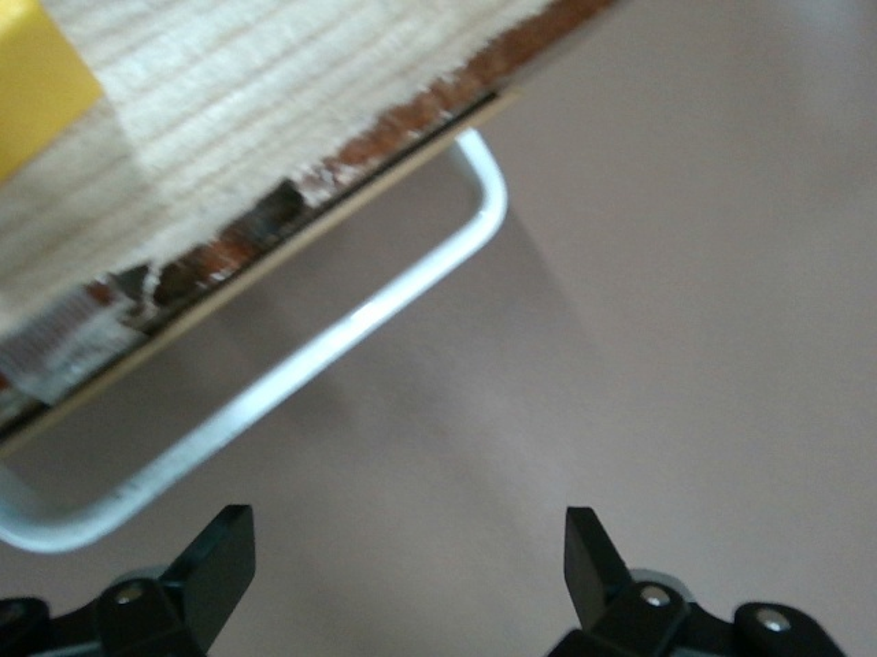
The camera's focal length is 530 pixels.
### Is the handle near [343, 342] on the left or right of the gripper as seen in the photo?
left

### To get my fingers lined up with the yellow block near [34, 77], which way and how far do I move sideways? (in cm)
left 10.0cm

### How far away from the fingertips is the tray near [247, 110]? (in cm)
around 14.6cm

### The handle near [343, 342]: still ahead of the fingertips after they advance 30cm in the direction they face?
no

### Estimate depth: the yellow block near [34, 77]. (in cm)
around 14.3cm

